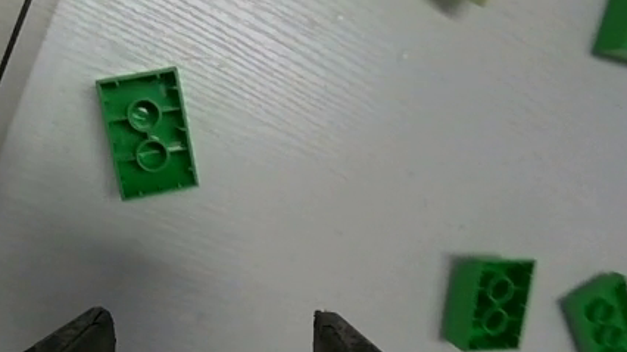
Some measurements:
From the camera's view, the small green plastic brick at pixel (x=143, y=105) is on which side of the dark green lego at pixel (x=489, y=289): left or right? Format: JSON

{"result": "left"}

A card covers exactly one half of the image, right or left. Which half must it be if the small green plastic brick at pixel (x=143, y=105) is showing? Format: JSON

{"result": "right"}

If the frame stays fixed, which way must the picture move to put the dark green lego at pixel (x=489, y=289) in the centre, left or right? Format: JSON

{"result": "left"}

